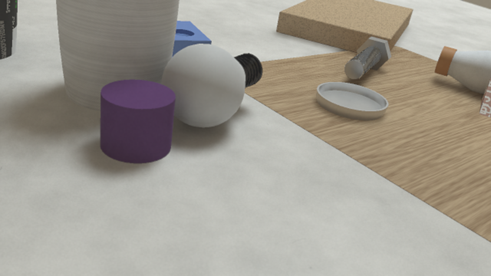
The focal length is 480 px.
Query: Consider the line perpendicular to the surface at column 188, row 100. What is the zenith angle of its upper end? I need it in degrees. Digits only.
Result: 90
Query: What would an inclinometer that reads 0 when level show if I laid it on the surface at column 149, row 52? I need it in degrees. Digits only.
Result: 86
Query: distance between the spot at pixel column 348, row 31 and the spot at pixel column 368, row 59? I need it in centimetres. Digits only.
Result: 10.5
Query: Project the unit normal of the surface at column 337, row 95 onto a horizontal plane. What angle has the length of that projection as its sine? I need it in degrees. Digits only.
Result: 0
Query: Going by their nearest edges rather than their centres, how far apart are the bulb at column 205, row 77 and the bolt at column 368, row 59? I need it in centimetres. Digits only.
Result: 12.4
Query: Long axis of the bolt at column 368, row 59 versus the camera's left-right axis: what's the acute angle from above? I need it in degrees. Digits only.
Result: 62
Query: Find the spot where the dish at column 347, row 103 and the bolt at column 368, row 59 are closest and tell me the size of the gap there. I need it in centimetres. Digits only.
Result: 2.2
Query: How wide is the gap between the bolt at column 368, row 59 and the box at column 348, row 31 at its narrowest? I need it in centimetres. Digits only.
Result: 3.2
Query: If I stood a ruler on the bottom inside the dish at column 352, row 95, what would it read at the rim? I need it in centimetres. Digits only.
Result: 0.7
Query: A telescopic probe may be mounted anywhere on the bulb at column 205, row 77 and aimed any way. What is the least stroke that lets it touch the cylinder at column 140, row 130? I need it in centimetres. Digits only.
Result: 0.7
